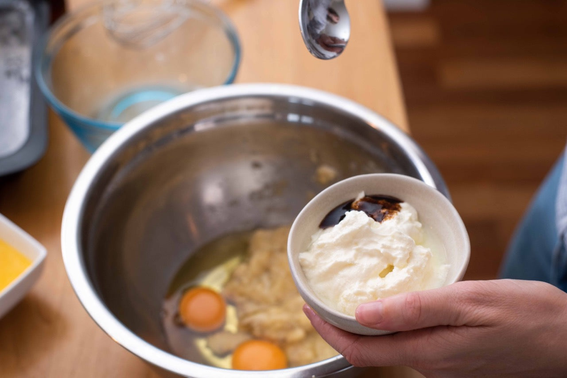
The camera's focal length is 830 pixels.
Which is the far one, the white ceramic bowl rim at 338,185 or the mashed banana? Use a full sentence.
Of the white ceramic bowl rim at 338,185 and the mashed banana, the more remote from the camera is the mashed banana.
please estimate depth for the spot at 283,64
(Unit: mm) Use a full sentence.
The spot at 283,64 sits 825 mm from the camera.
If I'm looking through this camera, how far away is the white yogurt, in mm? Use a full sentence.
The camera sees the white yogurt at a depth of 496 mm.
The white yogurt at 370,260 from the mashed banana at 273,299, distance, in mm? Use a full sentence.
The white yogurt at 370,260 and the mashed banana at 273,299 sit about 195 mm from each other.
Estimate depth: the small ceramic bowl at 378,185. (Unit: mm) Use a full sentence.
The image puts the small ceramic bowl at 378,185 at a depth of 532 mm.
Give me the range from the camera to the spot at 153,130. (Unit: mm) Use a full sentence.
The camera is separated from the spot at 153,130 by 660 mm.
